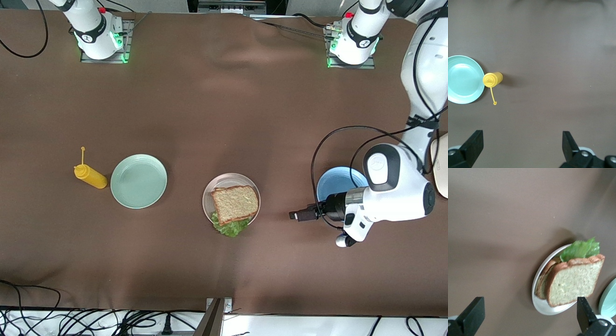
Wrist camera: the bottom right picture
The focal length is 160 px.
Relative to where the hand is now, is the sandwich at <574, 279> left or right?
A. right
B. left
-> A
how far left or right do the fingers have to go to be in line with the plate at <543, 305>
-> 1.6 centimetres to the right.
Ignoring left-right and up-down, how far ahead of the fingers along the gripper's pointing direction is the plate at <543, 305>?
A. 21.7 centimetres
B. 10.7 centimetres
-> A
